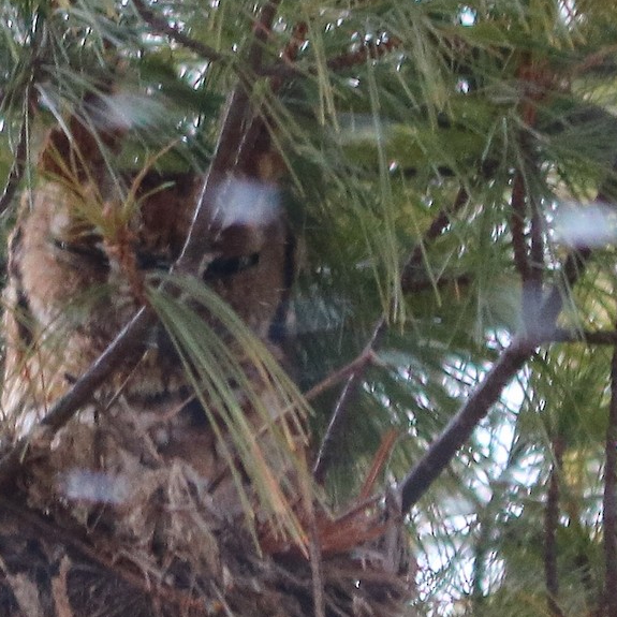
### In this picture, how far from the camera is the owl? (in metres)
1.138 m.

### What depth does the camera see point 169,91 at? (in metres)
1.019 m.

### Is the distance from the camera to point 57,239 greater than the distance to point 10,519? Write 1 for yes and 0 for no.
1

### Need depth of point 397,372 from the camera. (in metres)
1.135 m.

### Tell me how far it is between point 10,519 and the owl located at 172,376. (in metres)
0.192 m.

### I'd like to know the distance between point 169,91 and point 57,239. (in metres)
0.168 m.

